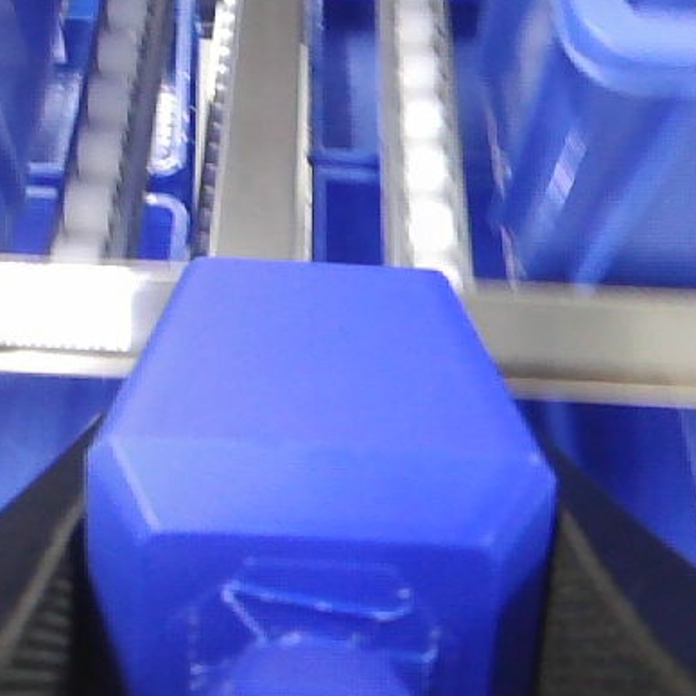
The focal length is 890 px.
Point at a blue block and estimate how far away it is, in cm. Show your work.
Location: (330, 495)
Edges: (90, 489), (553, 489)
Apparent span = 553 − 90 = 463 px
Physical span ≈ 4.4 cm
Depth = focal length × physical span / apparent span = 890 × 4.4 / 463 = 8.5 cm
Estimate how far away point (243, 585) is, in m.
0.080
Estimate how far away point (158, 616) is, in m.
0.082
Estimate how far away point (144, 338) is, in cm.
41.7
